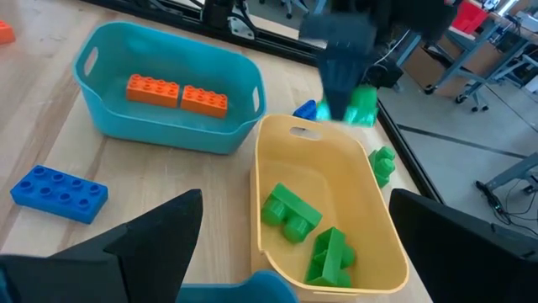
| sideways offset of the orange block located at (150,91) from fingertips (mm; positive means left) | +168 |
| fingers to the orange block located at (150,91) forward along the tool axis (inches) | 10.2 |
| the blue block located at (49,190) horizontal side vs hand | left |
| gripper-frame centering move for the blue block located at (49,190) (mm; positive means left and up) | [+202, -57] |
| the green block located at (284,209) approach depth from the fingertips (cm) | 16.3 |
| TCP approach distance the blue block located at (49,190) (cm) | 10.8 |
